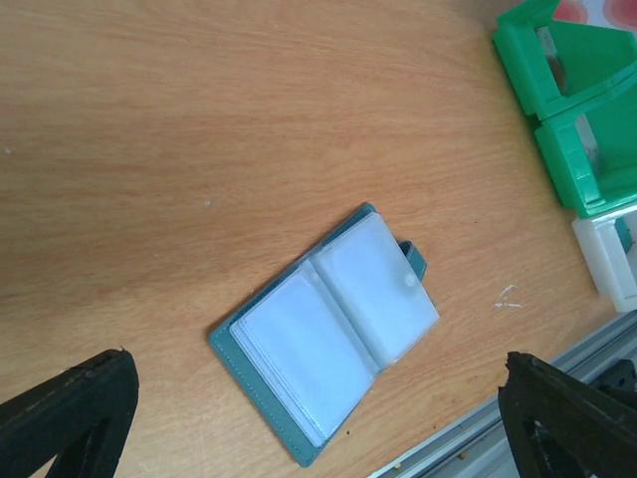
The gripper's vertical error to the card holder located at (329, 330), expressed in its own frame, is 4 inches down.
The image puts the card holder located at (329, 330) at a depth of 10 inches.
